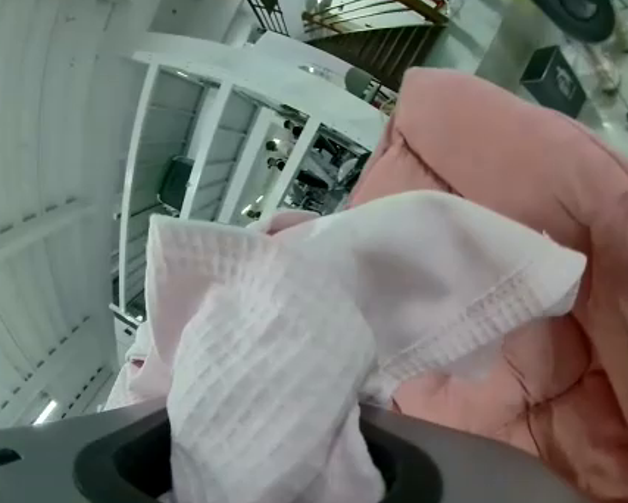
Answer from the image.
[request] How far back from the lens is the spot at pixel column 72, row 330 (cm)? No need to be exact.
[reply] approx. 169 cm
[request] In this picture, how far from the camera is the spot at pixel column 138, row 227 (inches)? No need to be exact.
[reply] approx. 49 in
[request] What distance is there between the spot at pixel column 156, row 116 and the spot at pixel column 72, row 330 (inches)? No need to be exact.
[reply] approx. 116 in
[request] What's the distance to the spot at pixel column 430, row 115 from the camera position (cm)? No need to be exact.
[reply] approx. 30 cm
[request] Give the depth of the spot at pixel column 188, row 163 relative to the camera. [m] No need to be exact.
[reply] approx. 1.04 m
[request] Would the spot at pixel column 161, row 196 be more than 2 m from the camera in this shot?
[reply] no
